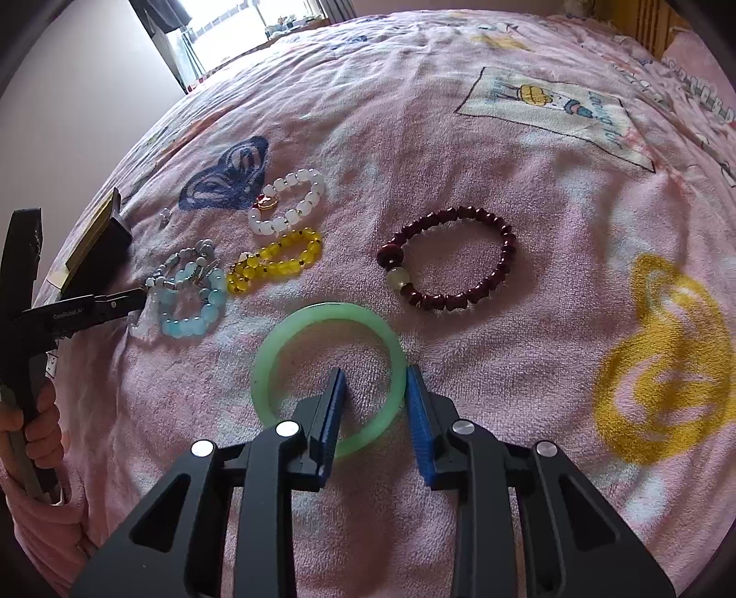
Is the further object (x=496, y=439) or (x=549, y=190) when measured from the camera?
(x=549, y=190)

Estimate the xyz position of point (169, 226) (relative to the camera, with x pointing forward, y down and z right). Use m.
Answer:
(0.228, -0.079, -0.207)

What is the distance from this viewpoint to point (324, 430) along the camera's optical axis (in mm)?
80

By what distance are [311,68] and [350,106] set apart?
30.0 cm

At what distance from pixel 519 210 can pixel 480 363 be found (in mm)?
87

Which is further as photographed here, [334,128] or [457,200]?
[334,128]

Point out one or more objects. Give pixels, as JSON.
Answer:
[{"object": "green jade bangle", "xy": [276, 350]}]

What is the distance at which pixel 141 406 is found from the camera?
136 millimetres

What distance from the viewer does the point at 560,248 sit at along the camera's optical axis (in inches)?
4.68

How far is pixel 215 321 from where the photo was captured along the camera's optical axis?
0.519 feet

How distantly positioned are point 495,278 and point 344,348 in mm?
77

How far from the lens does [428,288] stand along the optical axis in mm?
134

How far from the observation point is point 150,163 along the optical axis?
1.208 feet

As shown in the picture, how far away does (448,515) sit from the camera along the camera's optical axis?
82mm

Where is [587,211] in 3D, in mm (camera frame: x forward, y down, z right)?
(120, -52, 123)

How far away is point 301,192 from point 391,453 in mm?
183

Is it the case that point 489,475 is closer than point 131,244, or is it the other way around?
point 489,475

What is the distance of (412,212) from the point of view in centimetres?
15.7
